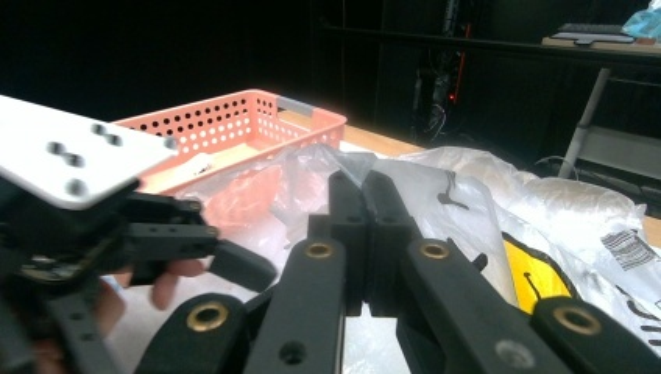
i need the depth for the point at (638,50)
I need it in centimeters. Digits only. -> 82.8
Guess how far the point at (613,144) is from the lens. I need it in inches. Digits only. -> 52.2
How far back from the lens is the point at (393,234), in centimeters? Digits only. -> 7.9
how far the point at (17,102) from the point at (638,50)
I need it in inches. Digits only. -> 45.7
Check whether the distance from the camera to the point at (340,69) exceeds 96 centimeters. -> Yep.
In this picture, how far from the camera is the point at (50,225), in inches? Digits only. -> 5.5
